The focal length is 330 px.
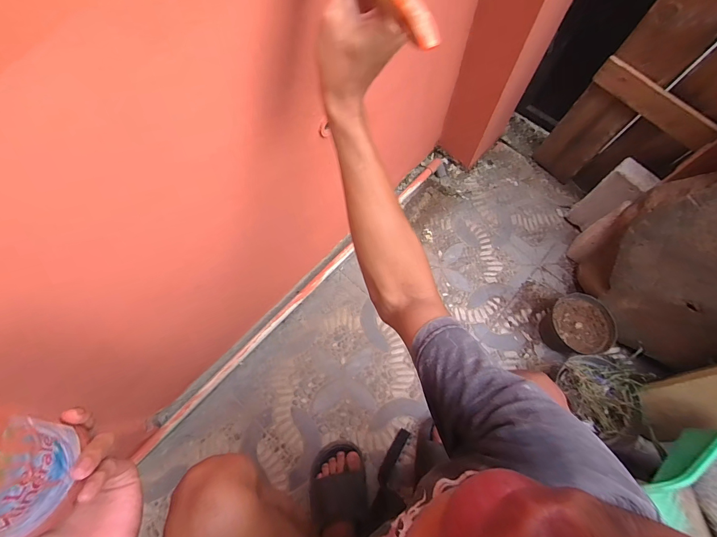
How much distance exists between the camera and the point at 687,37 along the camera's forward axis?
63.1cm

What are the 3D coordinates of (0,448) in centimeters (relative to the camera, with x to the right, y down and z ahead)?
(-21.4, 10.8, 19.9)

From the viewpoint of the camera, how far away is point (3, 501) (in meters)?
0.20

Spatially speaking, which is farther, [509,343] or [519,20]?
[509,343]

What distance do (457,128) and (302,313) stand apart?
687 mm

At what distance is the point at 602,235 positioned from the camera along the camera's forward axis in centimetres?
81.4

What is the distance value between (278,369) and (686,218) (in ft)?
2.87

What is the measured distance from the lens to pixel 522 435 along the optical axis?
0.25 m

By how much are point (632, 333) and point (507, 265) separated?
1.051ft

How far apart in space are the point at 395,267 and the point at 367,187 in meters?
0.10

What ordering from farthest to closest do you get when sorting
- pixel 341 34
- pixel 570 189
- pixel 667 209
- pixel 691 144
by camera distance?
pixel 570 189 > pixel 691 144 > pixel 667 209 > pixel 341 34

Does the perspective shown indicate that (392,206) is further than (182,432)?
No

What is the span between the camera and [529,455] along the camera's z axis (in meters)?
0.24

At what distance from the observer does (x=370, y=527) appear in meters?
0.63

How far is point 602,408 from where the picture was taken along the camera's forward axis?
0.71 m

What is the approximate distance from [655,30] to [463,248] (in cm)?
57.7

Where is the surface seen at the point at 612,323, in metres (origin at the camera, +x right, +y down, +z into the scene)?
(0.601, 0.131, 0.786)

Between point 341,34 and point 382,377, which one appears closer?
point 341,34

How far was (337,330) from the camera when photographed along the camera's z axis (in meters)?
0.84

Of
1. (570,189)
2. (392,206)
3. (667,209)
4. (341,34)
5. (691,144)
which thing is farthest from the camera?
(570,189)

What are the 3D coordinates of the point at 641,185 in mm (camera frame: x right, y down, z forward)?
(667, -195, 784)

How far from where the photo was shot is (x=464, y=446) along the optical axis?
0.30 metres

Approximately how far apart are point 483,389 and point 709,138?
2.643ft
